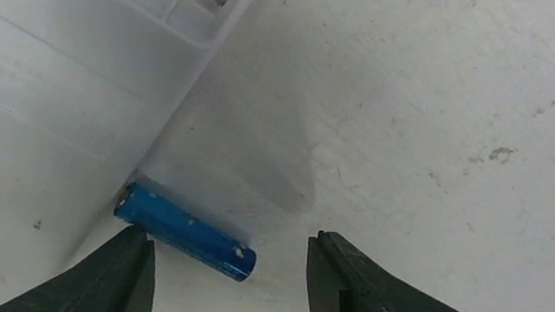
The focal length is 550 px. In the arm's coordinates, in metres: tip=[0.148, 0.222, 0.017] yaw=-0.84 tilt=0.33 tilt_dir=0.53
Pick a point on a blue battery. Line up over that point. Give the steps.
Blue battery: pixel (187, 233)
Spot straight below the gripper: (227, 216)
Error right in the picture ≈ -0.012 m
Error up in the picture ≈ 0.001 m
Picture right, in the arm's axes = (cos(yaw), sin(yaw)) = (cos(-0.84), sin(-0.84)) = (0.667, -0.745)
Picture up, in the arm's axes = (-sin(yaw), cos(yaw)) = (0.745, 0.667)
Move = error right × picture right + error up × picture up = -0.012 × (0.667, -0.745) + 0.001 × (0.745, 0.667) = (-0.007, 0.010) m
New position = tip + move = (0.148, 0.222) + (-0.007, 0.010) = (0.141, 0.232) m
Length of the move = √((-0.007)² + 0.010²) = 0.012 m
Lined up before moving (within 0.02 m)? 0.012 < 0.02, so yes
